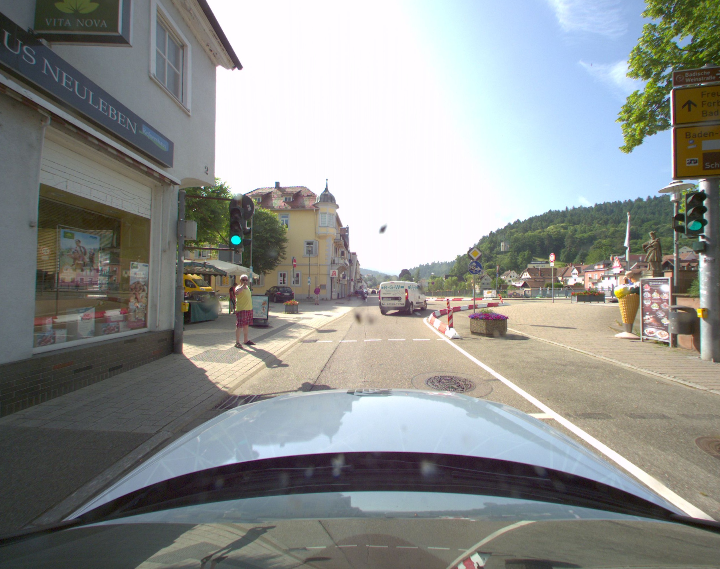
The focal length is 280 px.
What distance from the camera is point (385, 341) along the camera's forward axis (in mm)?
7717

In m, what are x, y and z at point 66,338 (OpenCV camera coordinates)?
(-4.28, 0.78, 4.14)

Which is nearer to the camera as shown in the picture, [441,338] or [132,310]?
[132,310]

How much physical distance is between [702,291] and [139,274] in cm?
1134

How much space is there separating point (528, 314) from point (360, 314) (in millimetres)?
8538

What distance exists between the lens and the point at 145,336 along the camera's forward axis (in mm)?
5130

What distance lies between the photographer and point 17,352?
132 inches

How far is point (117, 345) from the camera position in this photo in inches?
180

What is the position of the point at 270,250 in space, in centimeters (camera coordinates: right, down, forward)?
(-845, -318, 2659)

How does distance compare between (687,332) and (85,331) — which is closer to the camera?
(85,331)

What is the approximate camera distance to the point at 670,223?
6.84 meters

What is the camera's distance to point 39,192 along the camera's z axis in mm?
3537

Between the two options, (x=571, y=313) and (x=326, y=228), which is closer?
(x=571, y=313)

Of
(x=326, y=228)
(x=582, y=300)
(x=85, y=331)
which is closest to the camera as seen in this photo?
(x=85, y=331)

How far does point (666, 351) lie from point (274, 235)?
25.0 metres

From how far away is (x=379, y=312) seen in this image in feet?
55.5

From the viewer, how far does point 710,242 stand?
5586 mm

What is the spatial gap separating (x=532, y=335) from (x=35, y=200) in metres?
11.0

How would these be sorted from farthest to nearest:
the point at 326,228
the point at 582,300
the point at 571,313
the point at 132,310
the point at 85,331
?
the point at 326,228
the point at 582,300
the point at 571,313
the point at 132,310
the point at 85,331

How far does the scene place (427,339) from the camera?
26.0 ft

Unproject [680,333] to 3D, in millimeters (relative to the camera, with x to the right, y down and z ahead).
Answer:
(7668, 1151, 6472)

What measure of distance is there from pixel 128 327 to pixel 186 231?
7.01 feet

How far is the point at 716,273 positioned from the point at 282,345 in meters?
9.68
